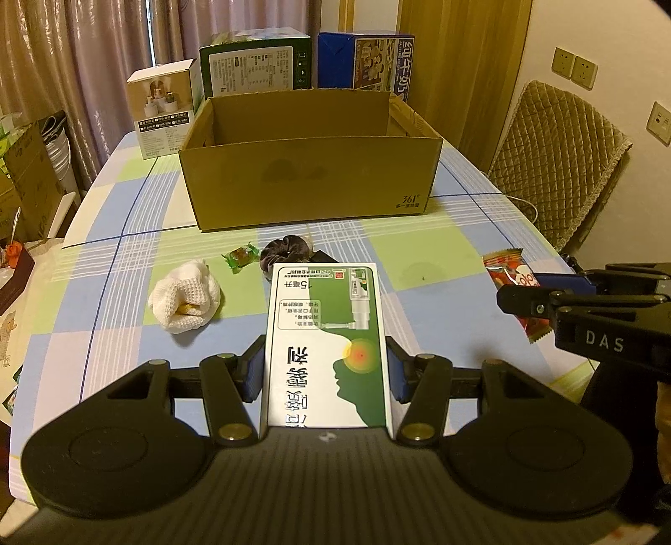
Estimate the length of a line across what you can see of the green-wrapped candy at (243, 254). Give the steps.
Physical size ≈ 4.2 cm
Opposite edges: (228, 264), (256, 247)
Size in the image = √((256 − 228)² + (264 − 247)²) = 33 px
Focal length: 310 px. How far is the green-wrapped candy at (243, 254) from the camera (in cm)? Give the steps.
Distance = focal length × physical size / size in the image = 310 × 4.2 / 33 = 39.5 cm
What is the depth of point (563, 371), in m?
0.278
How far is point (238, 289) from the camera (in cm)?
35.4
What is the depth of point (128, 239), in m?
0.405
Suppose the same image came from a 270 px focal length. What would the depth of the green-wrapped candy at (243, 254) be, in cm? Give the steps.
Distance = focal length × physical size / size in the image = 270 × 4.2 / 33 = 34.4 cm
